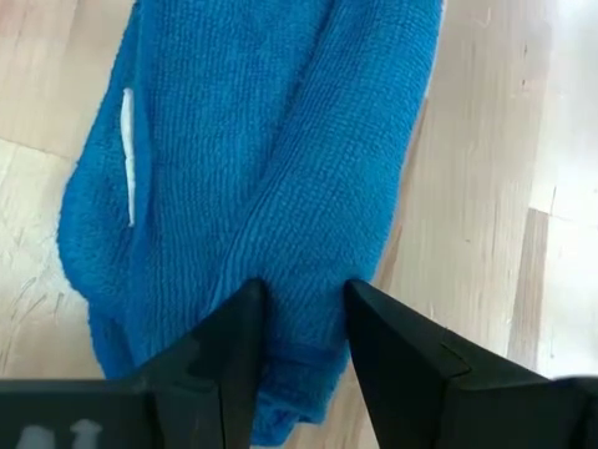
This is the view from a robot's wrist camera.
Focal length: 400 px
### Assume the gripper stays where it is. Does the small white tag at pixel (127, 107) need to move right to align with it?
yes

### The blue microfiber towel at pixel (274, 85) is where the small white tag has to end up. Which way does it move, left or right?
right

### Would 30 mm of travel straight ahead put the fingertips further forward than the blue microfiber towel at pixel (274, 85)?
yes

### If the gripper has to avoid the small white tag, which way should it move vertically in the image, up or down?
down

